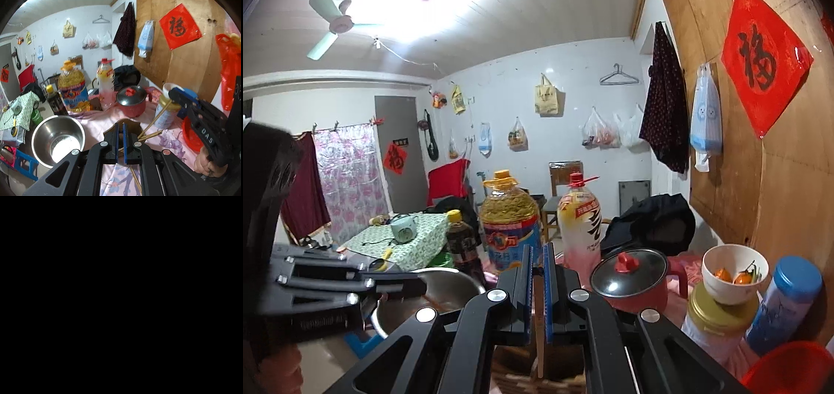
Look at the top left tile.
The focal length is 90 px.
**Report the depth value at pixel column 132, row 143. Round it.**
3 inches

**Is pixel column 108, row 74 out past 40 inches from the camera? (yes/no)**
no

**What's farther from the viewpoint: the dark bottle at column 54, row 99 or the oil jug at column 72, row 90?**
the oil jug

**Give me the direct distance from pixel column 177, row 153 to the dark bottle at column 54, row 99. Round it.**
26 inches

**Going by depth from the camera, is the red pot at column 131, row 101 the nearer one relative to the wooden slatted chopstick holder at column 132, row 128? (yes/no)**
no

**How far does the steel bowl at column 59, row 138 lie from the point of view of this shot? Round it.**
15 inches

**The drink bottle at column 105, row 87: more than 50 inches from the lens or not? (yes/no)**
no

